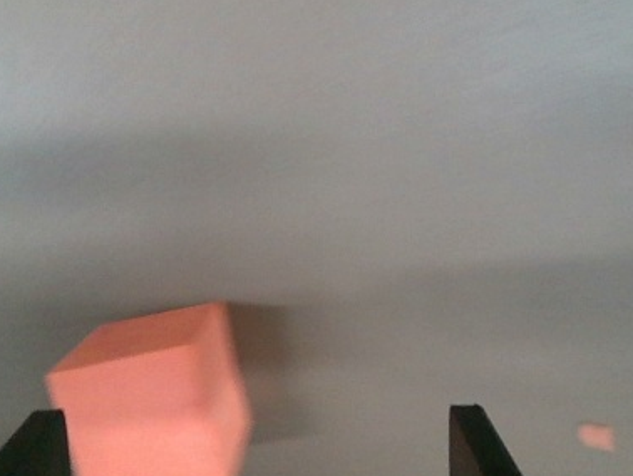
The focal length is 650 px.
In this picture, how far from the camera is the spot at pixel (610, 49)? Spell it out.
twenty-seven centimetres
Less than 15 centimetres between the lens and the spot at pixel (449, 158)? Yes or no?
no
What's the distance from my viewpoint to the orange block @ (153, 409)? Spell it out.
twenty-three centimetres
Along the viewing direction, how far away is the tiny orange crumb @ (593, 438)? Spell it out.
thirty-one centimetres
